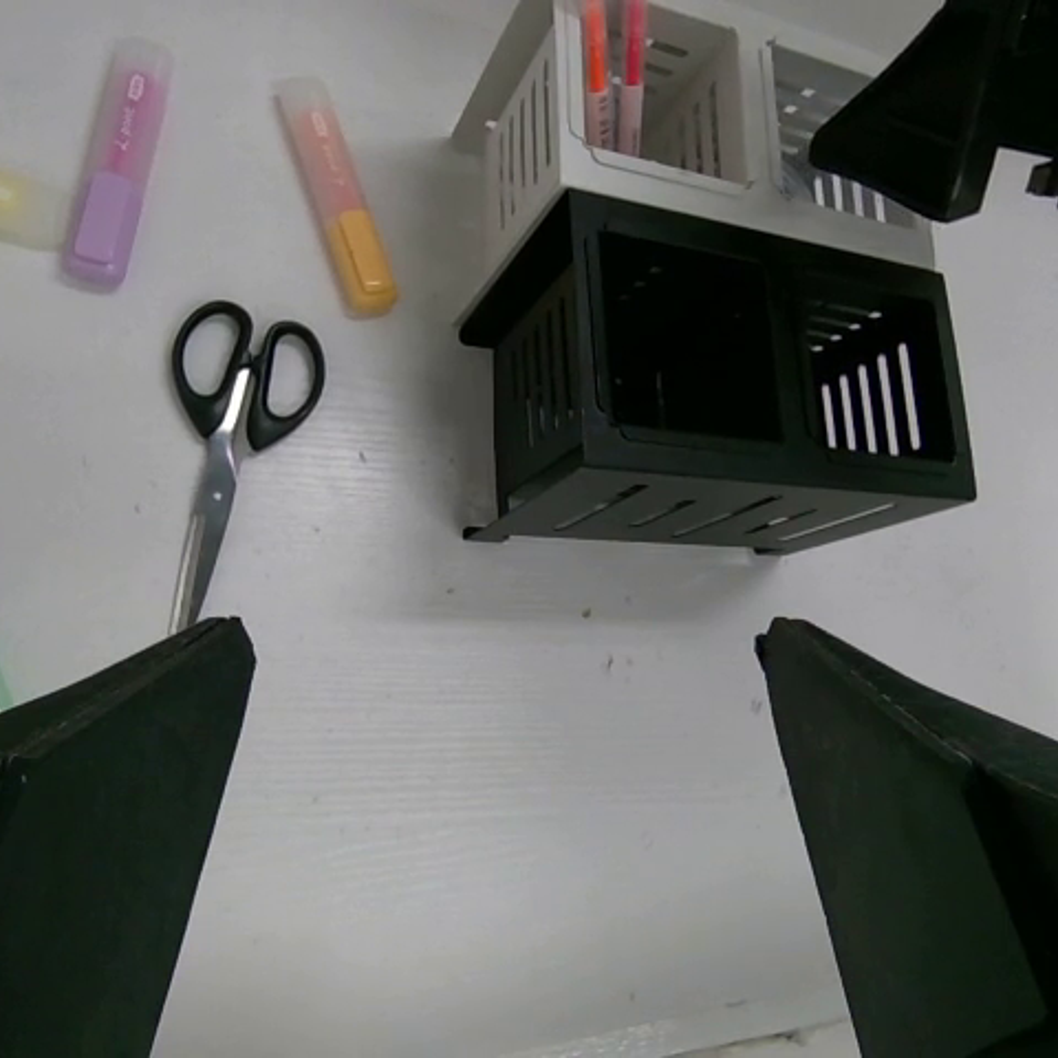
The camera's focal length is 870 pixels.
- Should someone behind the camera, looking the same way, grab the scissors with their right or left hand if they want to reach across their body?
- Right
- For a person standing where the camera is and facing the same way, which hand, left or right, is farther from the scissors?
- Right
